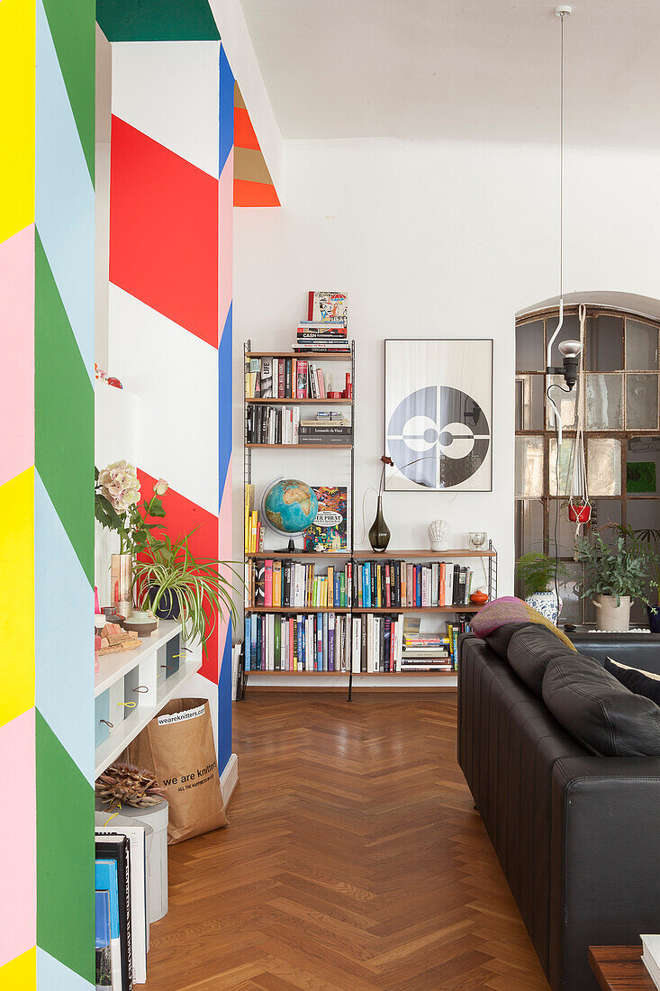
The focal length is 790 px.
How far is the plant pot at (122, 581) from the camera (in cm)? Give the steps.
Edge pixels: (121, 553), (122, 616)
Real size ≈ 21.4 cm
Apparent size = √((122 − 121)² + (616 − 553)²) = 63 px
Depth = focal length × real size ÷ apparent size = 790 × 21.4 ÷ 63 = 268.3 cm
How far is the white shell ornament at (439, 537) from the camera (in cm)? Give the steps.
Edge pixels: (439, 519), (439, 551)
Real size ≈ 20.2 cm
Apparent size = 551 − 519 = 32 px
Depth = focal length × real size ÷ apparent size = 790 × 20.2 ÷ 32 = 498.7 cm
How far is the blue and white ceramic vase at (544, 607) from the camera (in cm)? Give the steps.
Edge pixels: (526, 598), (557, 622)
Real size ≈ 25.9 cm
Apparent size = √((557 − 526)² + (622 − 598)²) = 39 px
Depth = focal length × real size ÷ apparent size = 790 × 25.9 ÷ 39 = 524.6 cm
